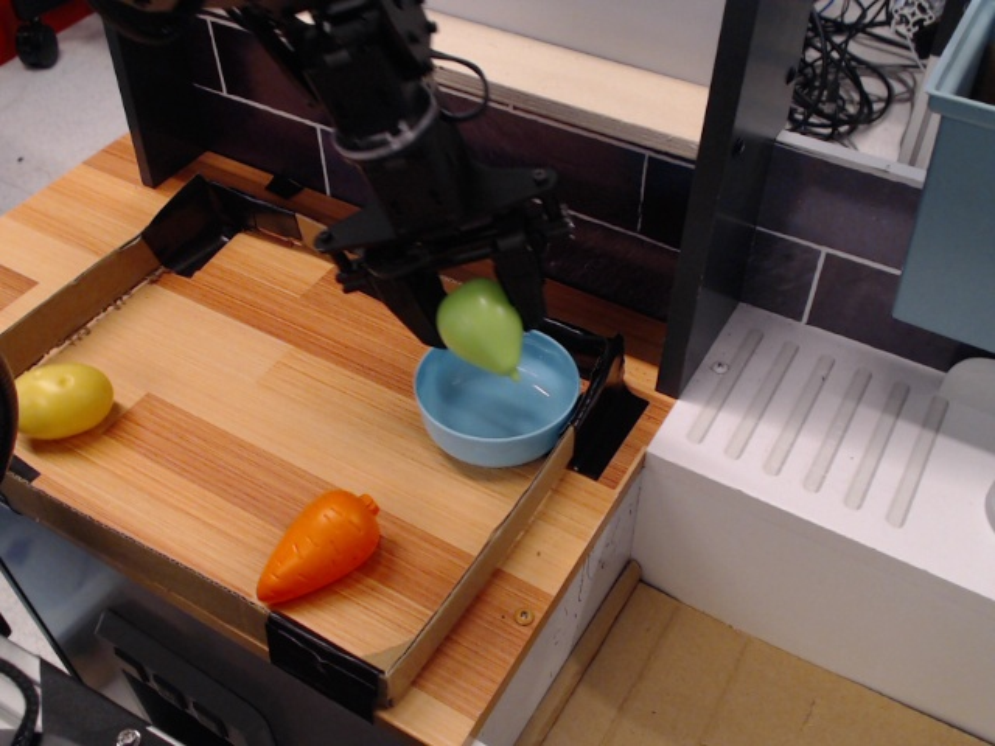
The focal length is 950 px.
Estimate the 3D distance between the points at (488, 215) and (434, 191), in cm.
2.4
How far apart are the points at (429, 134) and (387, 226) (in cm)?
5.4
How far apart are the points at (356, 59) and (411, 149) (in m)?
0.036
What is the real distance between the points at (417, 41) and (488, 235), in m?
0.085
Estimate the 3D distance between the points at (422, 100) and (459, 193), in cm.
4.1
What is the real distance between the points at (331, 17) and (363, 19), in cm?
1.5
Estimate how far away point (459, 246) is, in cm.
38.4
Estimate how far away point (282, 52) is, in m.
0.316
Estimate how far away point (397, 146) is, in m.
0.330
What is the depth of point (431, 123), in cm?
33.5
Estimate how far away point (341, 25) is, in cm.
32.5
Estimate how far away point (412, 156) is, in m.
0.342
